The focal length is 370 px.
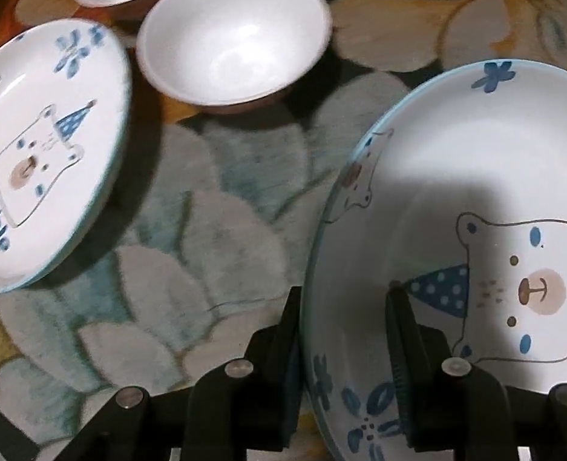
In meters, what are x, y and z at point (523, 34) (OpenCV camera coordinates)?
(0.200, -0.170, 0.239)

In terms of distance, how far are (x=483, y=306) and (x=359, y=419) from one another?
0.063 m

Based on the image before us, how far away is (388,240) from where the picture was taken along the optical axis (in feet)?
0.406

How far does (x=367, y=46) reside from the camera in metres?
0.233

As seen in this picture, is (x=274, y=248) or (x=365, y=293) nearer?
(x=365, y=293)

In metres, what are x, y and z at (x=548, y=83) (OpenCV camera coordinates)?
(0.099, -0.056, 0.107)

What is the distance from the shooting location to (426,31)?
23.7cm

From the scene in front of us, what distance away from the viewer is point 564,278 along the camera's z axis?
4.97 inches

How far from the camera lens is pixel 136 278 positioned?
20.1cm

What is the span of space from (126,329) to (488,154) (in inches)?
7.93

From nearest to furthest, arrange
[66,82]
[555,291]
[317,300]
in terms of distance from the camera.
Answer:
[317,300] < [555,291] < [66,82]

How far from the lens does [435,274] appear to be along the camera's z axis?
126mm

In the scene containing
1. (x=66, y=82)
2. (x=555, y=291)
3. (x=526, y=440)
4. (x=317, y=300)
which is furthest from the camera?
(x=66, y=82)

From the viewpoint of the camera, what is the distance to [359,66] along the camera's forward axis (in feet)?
0.751

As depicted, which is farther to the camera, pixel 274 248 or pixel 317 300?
pixel 274 248

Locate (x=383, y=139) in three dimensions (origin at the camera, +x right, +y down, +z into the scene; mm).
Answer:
(30, -28, 108)

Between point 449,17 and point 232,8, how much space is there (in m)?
0.171

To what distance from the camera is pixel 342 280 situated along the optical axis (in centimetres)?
11.4

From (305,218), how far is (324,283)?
105 mm

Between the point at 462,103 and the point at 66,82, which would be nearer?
the point at 462,103

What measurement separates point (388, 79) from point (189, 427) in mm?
231

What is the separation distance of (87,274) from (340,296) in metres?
0.161

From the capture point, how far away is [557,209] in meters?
0.128
